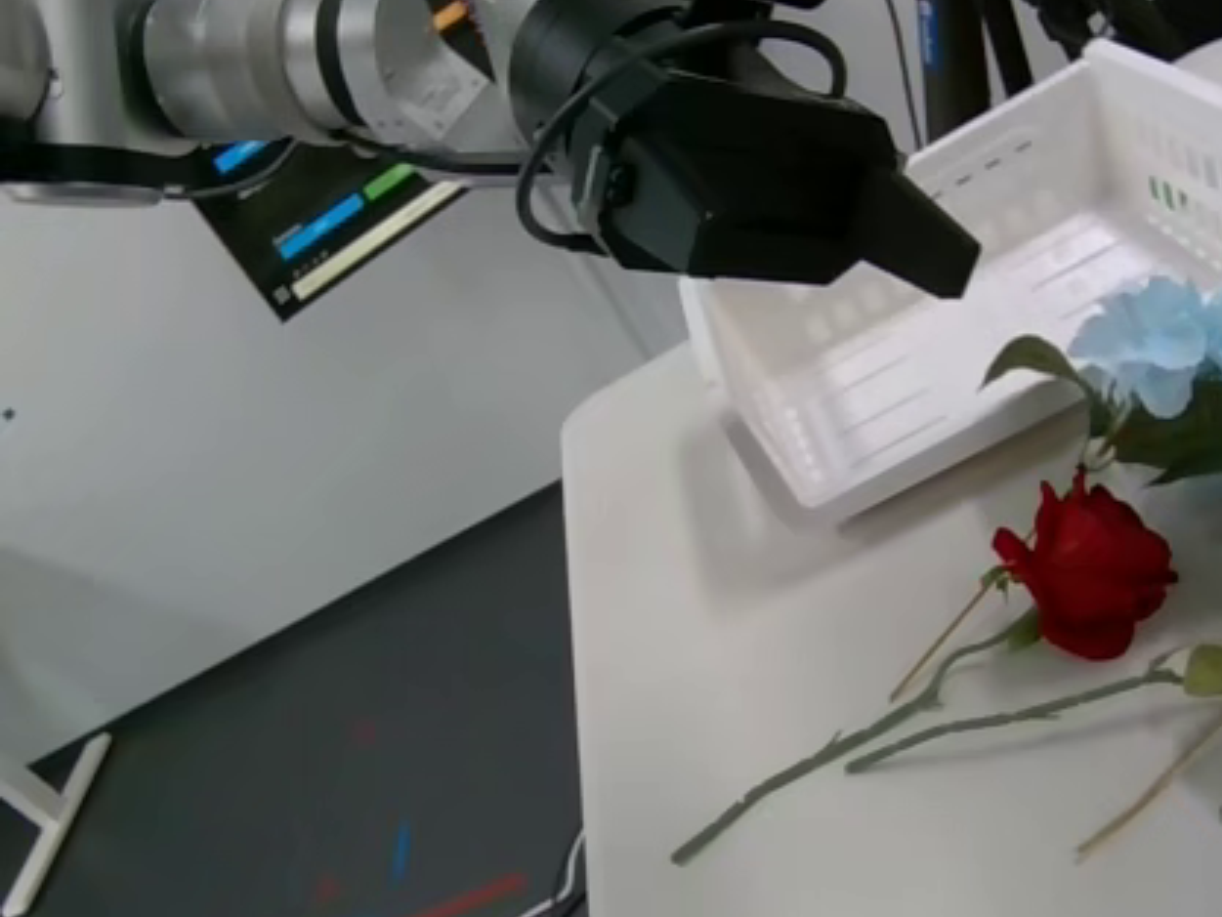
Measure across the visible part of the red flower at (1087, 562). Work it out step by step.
Physical size: about 6.7 cm
Edge pixels: (1038, 616), (1134, 512)
Apparent size = sqrt((1134 - 1038)^2 + (616 - 512)^2) = 142 px
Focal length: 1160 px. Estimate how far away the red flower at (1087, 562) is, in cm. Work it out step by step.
Depth = focal length * physical size / apparent size = 1160 * 6.7 / 142 = 54.7 cm
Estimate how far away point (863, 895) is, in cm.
55.2
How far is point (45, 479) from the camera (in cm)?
260.4
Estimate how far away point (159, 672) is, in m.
2.98
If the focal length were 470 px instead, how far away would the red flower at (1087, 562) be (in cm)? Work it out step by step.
Depth = focal length * physical size / apparent size = 470 * 6.7 / 142 = 22.2 cm
